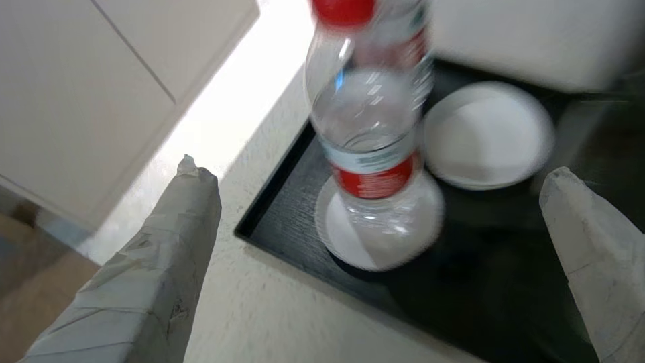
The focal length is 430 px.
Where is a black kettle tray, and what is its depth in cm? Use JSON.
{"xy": [477, 292], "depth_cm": 30.6}
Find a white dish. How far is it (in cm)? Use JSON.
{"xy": [489, 126], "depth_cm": 35.3}
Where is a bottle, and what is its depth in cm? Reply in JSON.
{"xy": [363, 116], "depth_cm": 21.7}
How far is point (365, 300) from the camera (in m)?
0.32
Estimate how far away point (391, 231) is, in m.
0.32
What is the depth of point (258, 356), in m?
0.32
